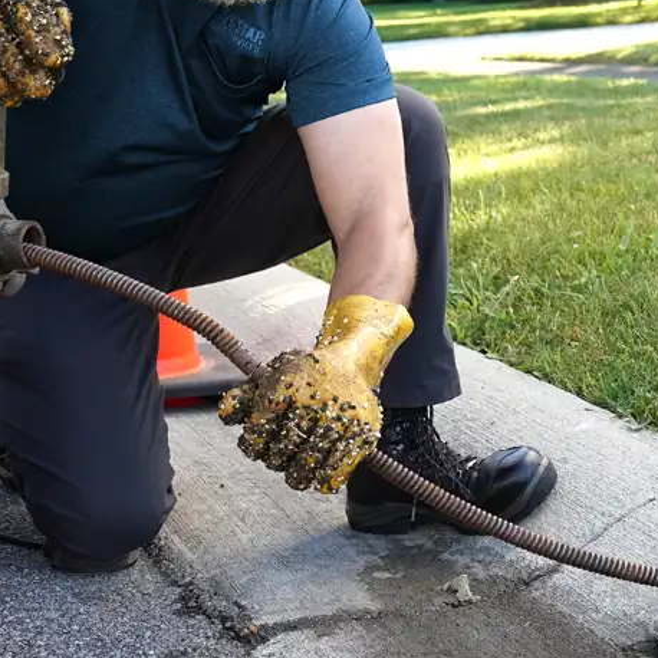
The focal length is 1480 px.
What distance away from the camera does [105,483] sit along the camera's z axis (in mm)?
2485

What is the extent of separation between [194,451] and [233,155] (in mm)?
682

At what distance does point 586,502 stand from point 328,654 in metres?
0.67

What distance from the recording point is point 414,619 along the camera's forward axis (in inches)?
90.5

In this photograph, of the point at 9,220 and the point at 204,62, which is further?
the point at 204,62

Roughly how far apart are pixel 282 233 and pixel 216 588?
73cm

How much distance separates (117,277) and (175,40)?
2.05 ft

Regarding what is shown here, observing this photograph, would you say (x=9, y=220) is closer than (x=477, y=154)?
Yes

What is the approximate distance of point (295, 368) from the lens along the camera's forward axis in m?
2.00

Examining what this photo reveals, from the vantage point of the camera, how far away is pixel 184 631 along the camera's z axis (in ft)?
7.52

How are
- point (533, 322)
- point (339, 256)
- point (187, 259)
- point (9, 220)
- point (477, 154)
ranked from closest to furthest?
point (9, 220)
point (339, 256)
point (187, 259)
point (533, 322)
point (477, 154)

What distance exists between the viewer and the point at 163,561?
2.59 meters

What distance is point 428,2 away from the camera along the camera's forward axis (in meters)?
41.8

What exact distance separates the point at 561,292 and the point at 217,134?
4.45 ft

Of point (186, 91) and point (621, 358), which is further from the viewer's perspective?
point (621, 358)

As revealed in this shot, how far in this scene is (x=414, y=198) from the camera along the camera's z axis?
8.82 ft

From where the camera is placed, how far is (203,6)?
245 centimetres

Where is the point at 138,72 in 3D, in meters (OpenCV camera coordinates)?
(-0.33, -0.44, 2.50)

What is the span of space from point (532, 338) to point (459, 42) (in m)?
15.3

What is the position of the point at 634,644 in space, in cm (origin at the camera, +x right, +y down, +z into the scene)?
(44, 45, 219)

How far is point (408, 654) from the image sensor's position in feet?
7.16

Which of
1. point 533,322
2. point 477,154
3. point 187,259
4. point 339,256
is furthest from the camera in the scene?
point 477,154

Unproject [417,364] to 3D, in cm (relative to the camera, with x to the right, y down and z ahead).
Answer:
(16, 6, 263)
